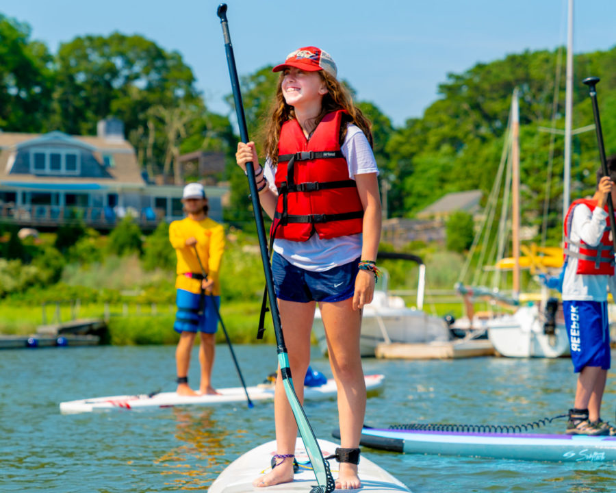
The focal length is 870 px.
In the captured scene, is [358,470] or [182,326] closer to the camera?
[358,470]

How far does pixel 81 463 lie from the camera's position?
20.2 feet

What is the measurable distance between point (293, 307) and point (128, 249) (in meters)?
33.9

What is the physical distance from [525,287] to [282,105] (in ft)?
105

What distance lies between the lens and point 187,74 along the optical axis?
76500 mm

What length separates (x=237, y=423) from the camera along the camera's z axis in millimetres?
7891

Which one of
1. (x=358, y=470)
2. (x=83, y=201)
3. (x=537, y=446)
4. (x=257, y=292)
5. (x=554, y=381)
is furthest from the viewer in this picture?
(x=83, y=201)

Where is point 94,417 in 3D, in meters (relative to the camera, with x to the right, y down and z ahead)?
(-2.07, 1.65, 8.46)

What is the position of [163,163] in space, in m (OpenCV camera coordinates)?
(-11.83, -6.74, 71.38)

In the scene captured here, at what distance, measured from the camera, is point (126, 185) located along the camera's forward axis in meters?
48.4

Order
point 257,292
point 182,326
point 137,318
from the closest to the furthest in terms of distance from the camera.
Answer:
point 182,326 < point 137,318 < point 257,292

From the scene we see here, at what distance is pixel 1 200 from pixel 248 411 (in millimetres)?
39821

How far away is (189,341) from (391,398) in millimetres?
2808

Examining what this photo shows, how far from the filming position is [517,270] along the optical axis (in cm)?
2605

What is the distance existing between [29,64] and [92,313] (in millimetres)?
43885

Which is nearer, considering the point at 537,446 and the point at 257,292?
the point at 537,446

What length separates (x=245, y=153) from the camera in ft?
13.7

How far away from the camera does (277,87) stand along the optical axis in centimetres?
443

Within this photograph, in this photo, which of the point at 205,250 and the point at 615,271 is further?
the point at 205,250

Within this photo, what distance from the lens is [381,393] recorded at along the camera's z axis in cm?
1062

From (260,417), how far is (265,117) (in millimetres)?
4334

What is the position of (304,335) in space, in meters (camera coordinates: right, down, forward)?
(-0.02, 0.44, 4.30)

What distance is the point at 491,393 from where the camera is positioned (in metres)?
10.8
